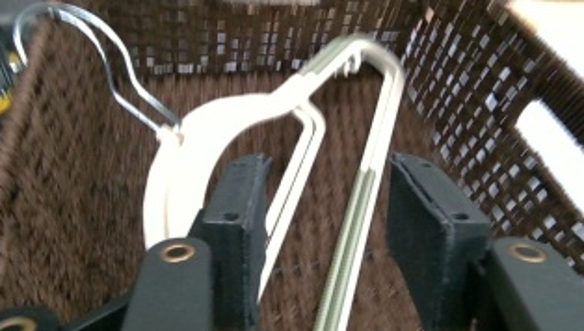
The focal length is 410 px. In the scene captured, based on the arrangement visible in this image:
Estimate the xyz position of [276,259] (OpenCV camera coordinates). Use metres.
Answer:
(-0.010, 0.057, 0.246)

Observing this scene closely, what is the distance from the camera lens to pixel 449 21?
0.301 m

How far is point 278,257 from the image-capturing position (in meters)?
0.248

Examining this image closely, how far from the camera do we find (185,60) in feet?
1.062

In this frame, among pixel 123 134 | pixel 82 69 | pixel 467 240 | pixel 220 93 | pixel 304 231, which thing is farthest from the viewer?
pixel 220 93

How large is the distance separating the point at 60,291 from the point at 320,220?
6.06 inches

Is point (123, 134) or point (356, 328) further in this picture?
point (123, 134)

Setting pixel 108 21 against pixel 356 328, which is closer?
pixel 356 328

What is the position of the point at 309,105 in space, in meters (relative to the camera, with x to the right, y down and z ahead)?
(0.012, -0.040, 0.266)

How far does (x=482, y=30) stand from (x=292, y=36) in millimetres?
142

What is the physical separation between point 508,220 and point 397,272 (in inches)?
3.15

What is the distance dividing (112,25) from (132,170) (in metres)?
0.108

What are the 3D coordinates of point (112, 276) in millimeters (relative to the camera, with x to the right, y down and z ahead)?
(-102, 63, 227)

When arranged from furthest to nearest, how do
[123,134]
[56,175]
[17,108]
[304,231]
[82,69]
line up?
[123,134] > [304,231] > [82,69] > [56,175] > [17,108]

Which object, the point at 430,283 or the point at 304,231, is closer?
the point at 430,283

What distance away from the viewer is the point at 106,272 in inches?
8.95

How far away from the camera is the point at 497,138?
0.874 feet

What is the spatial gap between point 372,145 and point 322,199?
6.3cm

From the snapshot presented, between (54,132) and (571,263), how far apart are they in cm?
26.9

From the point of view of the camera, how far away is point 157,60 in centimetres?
31.8

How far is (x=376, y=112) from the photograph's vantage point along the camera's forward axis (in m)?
0.331

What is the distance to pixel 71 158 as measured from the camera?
0.201m

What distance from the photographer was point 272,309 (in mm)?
230
